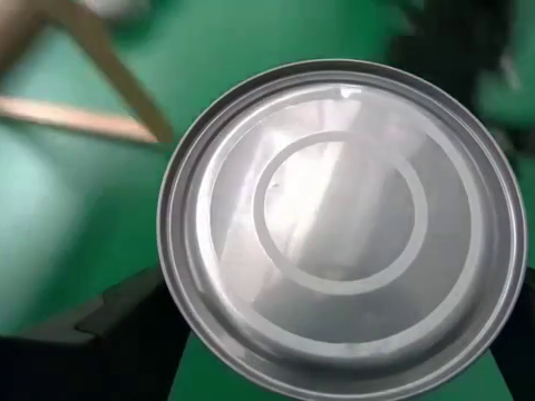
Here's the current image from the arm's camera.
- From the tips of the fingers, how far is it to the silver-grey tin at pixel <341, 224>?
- 3 cm.
